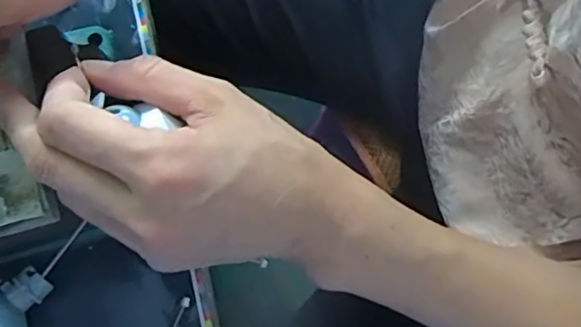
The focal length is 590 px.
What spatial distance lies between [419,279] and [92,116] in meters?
0.15

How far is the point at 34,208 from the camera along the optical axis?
24.9 centimetres

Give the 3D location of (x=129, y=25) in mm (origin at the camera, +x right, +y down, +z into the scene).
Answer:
(-89, -77, 322)

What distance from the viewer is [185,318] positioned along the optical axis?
29.1 centimetres

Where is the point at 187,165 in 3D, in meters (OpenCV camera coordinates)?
(-0.038, 0.001, 0.215)

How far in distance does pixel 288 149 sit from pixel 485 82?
19.8 centimetres

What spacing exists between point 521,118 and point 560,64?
3.43 inches

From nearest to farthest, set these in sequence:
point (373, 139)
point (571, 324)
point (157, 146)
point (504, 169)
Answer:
point (157, 146) < point (571, 324) < point (504, 169) < point (373, 139)

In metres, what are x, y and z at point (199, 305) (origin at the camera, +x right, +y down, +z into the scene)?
(-0.046, 0.071, 0.296)

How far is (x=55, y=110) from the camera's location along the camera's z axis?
214 millimetres

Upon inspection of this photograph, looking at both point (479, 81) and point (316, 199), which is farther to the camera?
point (479, 81)

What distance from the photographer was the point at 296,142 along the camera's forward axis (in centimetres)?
24.6

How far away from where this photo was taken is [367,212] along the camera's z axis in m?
0.25

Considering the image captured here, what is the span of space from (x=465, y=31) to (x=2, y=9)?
0.960 ft

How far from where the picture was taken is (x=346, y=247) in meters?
0.26

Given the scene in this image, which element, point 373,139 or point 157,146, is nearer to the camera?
point 157,146

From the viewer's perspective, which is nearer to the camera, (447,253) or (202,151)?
(202,151)

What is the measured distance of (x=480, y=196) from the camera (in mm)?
394

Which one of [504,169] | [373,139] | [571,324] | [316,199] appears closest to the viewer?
[316,199]

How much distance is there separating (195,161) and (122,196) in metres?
0.03

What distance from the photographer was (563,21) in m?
0.26

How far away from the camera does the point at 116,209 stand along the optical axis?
22.0 cm

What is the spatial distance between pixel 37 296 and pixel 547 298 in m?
0.23
